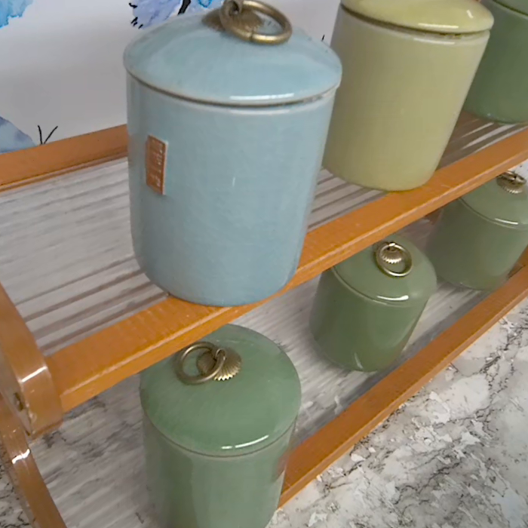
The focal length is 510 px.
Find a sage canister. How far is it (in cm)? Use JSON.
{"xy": [409, 37], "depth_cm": 24.2}
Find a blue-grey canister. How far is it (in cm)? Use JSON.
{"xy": [228, 84], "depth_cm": 15.6}
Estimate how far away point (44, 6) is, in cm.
46.9
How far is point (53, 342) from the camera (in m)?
0.195
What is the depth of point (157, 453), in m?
0.238
